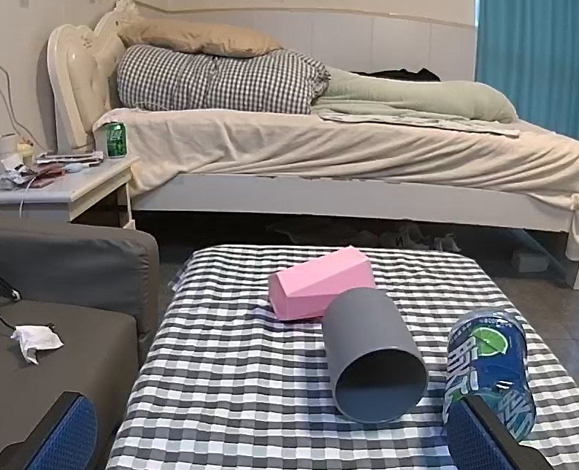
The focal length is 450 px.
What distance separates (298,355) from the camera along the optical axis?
392 millimetres

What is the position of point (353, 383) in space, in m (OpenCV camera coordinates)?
(0.050, 0.114, 0.331)

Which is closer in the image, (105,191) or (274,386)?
(274,386)

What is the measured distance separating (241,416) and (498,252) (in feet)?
6.27

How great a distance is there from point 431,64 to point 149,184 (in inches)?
84.92

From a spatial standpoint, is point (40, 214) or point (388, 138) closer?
point (40, 214)

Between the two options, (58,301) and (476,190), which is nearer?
(58,301)

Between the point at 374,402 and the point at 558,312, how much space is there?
1488 mm

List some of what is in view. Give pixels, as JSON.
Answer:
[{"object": "grey cup", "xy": [372, 365]}]

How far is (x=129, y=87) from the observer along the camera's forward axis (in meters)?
1.64

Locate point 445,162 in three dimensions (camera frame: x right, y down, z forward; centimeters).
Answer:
(54.2, -25.9, 149.4)

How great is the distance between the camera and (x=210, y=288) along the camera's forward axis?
0.50m

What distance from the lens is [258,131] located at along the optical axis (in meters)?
1.52

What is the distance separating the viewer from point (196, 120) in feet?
5.01

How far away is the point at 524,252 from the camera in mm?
1793

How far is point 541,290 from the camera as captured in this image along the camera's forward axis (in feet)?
5.32

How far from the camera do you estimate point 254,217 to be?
1922 mm

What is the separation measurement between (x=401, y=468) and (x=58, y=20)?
181.5 centimetres
